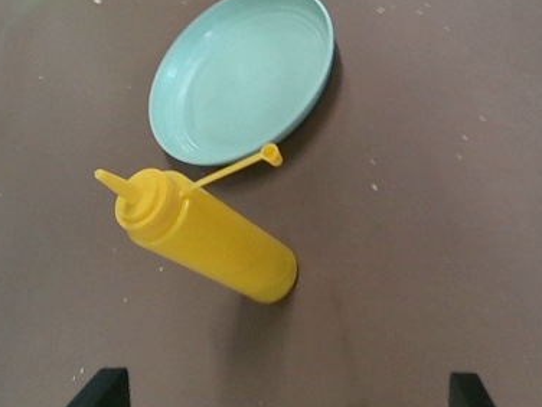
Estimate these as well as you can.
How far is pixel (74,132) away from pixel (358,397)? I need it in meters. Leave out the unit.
0.444
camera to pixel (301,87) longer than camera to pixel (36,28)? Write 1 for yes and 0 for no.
0
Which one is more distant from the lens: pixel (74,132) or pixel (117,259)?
pixel (74,132)
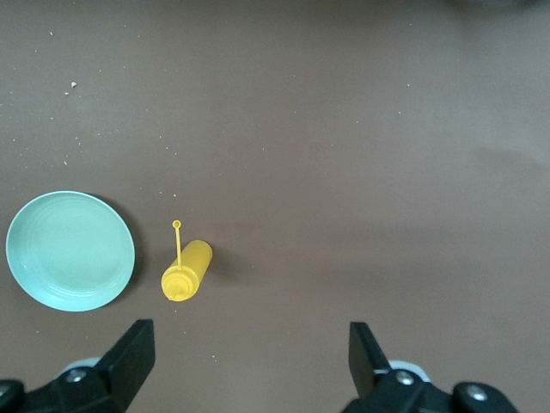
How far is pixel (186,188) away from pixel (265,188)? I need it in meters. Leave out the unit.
0.130
